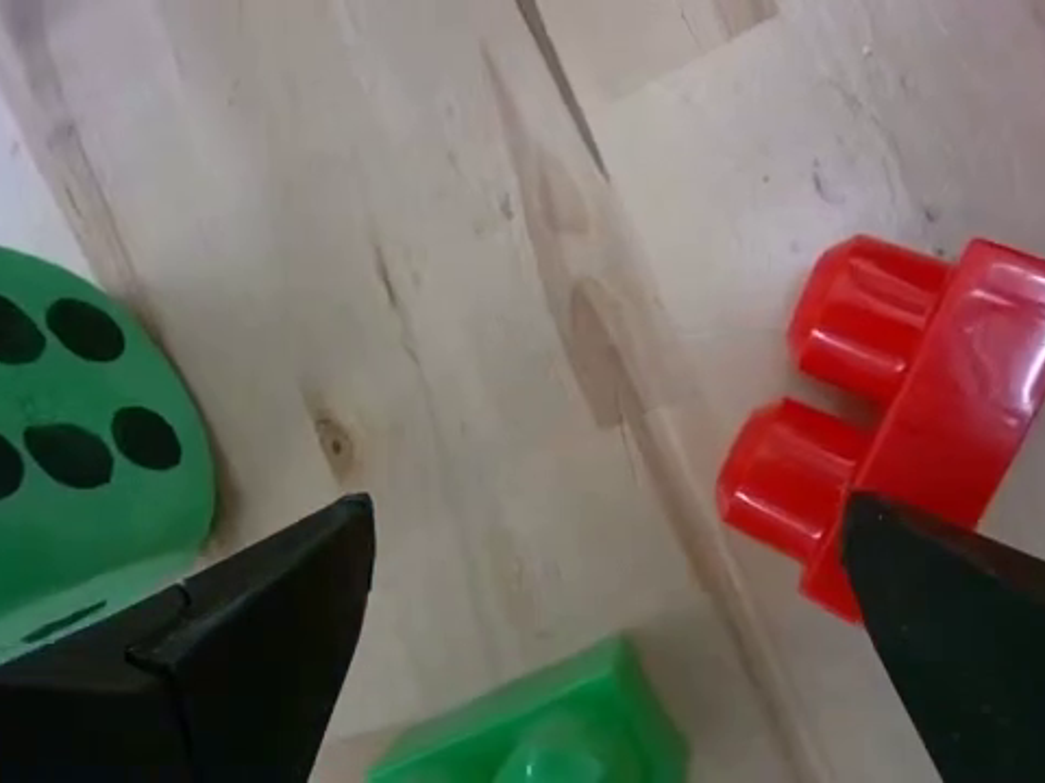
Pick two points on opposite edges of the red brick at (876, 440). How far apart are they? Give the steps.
Physical span ≈ 6.1 cm
Edges: (801, 591), (977, 239)
Apparent span = sqrt((977 - 801)^2 + (591 - 239)^2) = 394 px
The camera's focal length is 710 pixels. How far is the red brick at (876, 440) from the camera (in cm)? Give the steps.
Depth = focal length * physical span / apparent span = 710 * 6.1 / 394 = 11.0 cm
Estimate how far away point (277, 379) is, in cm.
17.1
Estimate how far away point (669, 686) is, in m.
0.150
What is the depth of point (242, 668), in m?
0.069
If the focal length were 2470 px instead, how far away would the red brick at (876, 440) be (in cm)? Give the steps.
Depth = focal length * physical span / apparent span = 2470 * 6.1 / 394 = 38.2 cm
